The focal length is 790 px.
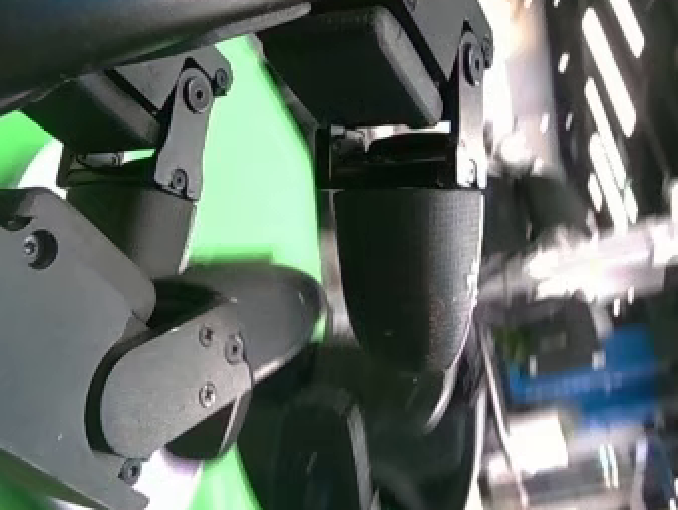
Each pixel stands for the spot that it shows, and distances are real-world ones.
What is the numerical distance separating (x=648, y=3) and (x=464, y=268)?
6287 mm

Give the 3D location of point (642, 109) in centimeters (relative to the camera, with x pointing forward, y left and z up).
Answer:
(597.2, -237.7, 113.5)

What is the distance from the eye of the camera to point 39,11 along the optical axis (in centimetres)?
6.7

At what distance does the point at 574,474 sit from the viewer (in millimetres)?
6257

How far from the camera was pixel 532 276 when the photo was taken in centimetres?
272.2

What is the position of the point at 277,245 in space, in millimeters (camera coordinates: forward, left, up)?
(758, 58, 9)

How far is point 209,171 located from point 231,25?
1.799 feet

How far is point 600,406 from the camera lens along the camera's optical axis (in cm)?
625.5

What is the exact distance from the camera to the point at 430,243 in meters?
0.13

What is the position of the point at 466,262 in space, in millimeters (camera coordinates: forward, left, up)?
(130, -21, -1)

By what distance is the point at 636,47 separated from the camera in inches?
230.30

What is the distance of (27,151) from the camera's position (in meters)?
0.39

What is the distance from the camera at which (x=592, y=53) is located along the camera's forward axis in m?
5.90

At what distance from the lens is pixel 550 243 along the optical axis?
7.296 feet
